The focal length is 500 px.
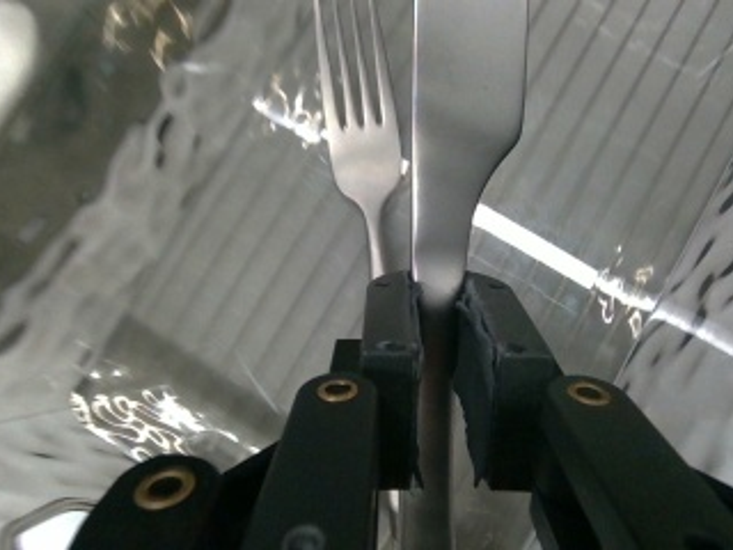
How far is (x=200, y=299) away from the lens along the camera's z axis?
0.16 metres

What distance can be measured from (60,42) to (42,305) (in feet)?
0.30

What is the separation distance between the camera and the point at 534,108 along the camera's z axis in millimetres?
166

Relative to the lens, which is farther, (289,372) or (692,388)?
(289,372)

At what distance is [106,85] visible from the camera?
173mm

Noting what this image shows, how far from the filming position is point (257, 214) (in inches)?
6.52

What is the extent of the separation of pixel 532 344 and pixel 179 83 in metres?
0.15

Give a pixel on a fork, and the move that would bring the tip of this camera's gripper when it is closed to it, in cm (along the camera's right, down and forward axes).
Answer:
[358, 127], offset (-1.5, -5.8, 5.3)

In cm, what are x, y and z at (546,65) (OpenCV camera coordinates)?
(6.2, -7.2, 16.8)

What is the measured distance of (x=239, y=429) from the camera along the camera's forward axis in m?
0.16

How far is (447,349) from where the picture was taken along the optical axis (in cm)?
10.0

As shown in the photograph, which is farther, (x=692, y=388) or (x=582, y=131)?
(x=582, y=131)

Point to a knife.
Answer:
(468, 127)

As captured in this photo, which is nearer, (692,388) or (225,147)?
(692,388)

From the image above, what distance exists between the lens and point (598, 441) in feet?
0.20

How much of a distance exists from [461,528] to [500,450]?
90mm

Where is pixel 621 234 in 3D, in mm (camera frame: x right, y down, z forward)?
(83, -13, 159)

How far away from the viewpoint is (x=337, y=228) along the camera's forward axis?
16.4 centimetres

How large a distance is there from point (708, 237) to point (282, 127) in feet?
0.46
